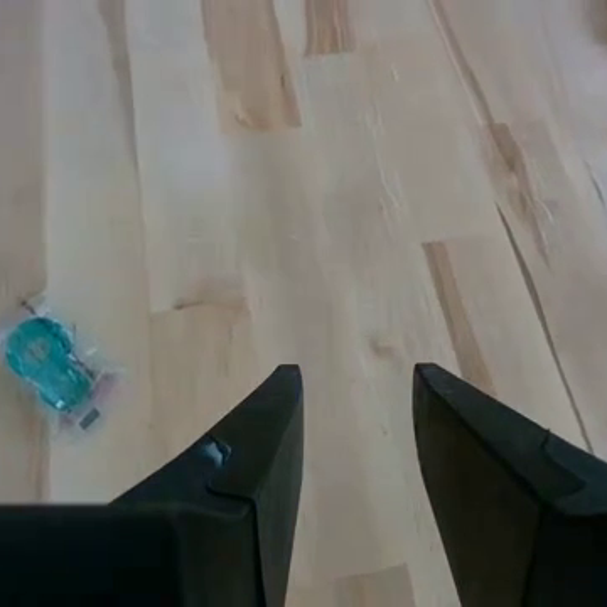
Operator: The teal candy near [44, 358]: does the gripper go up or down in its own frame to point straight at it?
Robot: Down.
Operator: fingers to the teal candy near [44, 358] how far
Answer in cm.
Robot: 17.1 cm.
